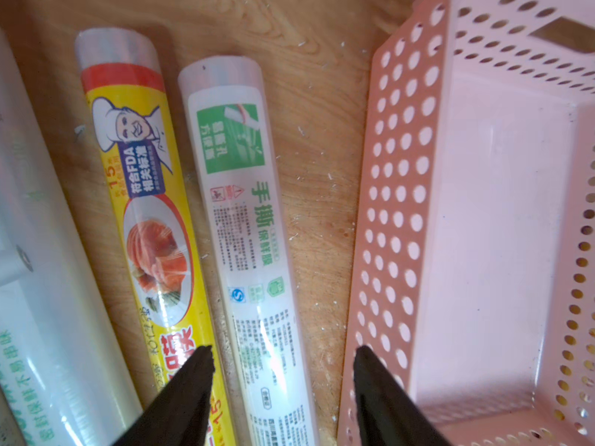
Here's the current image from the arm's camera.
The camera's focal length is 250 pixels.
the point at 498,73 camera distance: 0.216 metres
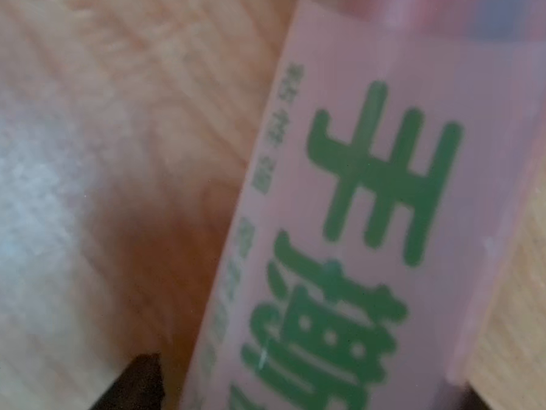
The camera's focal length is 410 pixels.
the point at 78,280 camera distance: 0.097 metres
